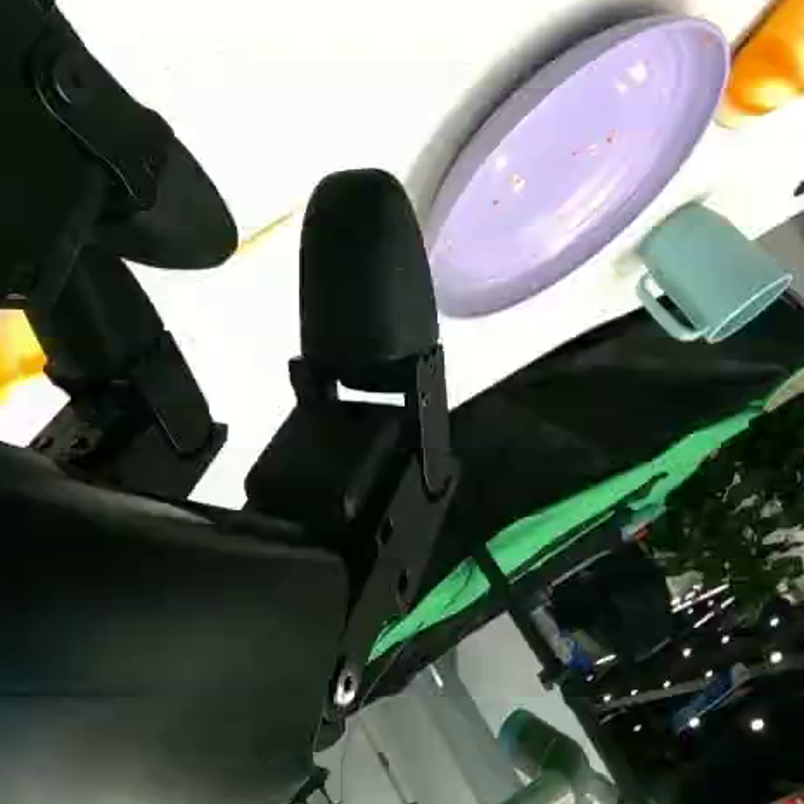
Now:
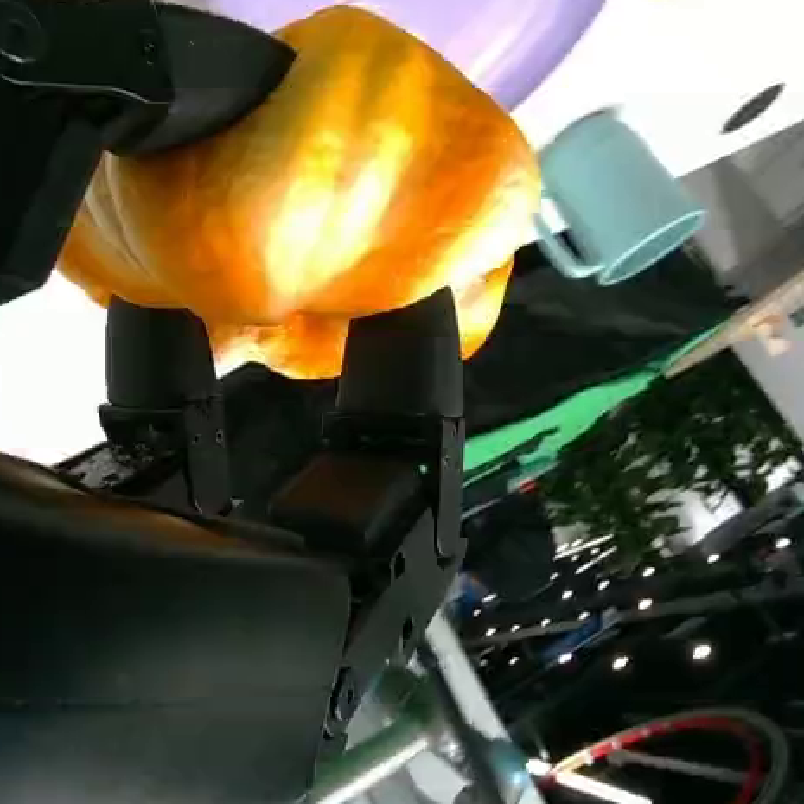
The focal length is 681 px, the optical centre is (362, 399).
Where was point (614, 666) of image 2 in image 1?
[751, 729]
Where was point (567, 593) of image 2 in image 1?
[688, 651]
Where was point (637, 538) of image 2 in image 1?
[757, 584]
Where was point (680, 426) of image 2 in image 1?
[788, 460]
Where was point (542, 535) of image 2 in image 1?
[655, 584]
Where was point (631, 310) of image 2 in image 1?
[731, 355]
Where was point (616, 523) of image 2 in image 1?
[732, 568]
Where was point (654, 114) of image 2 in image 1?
[734, 195]
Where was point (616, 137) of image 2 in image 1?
[706, 223]
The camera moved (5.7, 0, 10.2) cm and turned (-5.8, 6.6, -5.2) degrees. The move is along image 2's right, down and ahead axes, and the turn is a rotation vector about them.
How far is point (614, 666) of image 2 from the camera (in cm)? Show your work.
In image 1: (751, 729)
Lens distortion: small
Corrected for the turn = (751, 729) rotated by (5.8, -6.6, 5.2) degrees = (614, 660)
Disparity in y = 660 − 666 = -6 px, too small to triangulate
Depth by eye ≈ 425.6 cm
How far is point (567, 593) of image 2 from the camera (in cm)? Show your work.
In image 1: (688, 651)
Lens distortion: small
Corrected for the turn = (688, 651) rotated by (5.8, -6.6, 5.2) degrees = (569, 589)
Disparity in y = 589 − 593 = -4 px, too small to triangulate
Depth by eye ≈ 437.6 cm
